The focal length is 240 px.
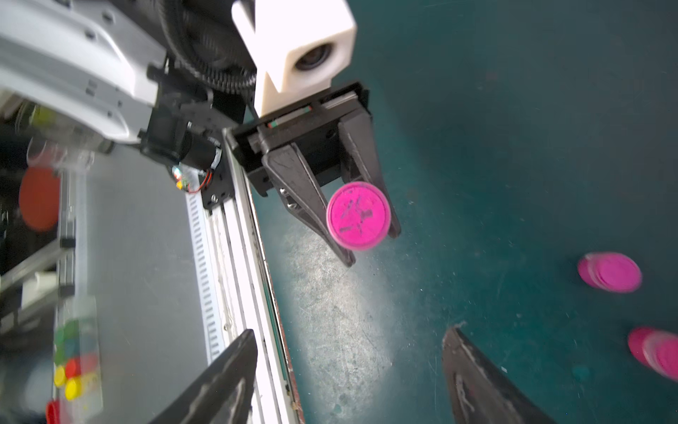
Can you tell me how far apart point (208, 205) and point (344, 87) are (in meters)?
0.395

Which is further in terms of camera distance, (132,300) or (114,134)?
(132,300)

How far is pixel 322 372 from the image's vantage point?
33.7 centimetres

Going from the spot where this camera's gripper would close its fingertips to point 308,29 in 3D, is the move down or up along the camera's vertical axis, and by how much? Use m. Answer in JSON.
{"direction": "up", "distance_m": 0.111}

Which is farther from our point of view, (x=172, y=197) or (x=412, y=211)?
(x=172, y=197)

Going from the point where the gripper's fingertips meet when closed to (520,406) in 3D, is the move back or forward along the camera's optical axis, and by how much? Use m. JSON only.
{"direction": "back", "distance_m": 0.036}

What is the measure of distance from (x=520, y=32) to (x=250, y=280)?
0.544m

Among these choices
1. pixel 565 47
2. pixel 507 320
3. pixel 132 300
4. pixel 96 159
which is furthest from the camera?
pixel 96 159

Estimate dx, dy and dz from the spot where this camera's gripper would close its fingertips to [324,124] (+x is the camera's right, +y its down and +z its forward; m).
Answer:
(-0.014, -0.101, 0.058)

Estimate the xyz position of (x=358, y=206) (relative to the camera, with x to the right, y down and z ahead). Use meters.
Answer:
(0.007, 0.000, 0.119)

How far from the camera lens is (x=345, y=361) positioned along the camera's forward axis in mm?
330

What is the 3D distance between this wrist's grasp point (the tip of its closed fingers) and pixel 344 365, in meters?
0.280

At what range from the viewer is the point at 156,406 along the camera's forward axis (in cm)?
42.2

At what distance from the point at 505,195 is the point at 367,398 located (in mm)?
304

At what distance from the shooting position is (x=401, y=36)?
402 mm

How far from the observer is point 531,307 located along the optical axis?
0.273 m

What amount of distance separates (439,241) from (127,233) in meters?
0.669

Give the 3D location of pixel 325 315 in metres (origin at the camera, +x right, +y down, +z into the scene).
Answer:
(-0.030, 0.149, 0.352)

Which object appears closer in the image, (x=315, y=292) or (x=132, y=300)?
(x=315, y=292)

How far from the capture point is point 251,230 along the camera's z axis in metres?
0.429

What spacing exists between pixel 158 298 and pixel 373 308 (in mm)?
436

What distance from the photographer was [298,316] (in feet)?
1.198

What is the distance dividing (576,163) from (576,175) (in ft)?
0.045

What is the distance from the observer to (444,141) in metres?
0.343

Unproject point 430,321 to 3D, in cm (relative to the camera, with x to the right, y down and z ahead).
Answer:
(10.9, 13.6, 30.4)

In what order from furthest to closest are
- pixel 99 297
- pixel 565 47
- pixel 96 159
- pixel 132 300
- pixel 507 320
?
pixel 96 159 → pixel 99 297 → pixel 132 300 → pixel 565 47 → pixel 507 320

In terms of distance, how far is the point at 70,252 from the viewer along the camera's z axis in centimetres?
59.5
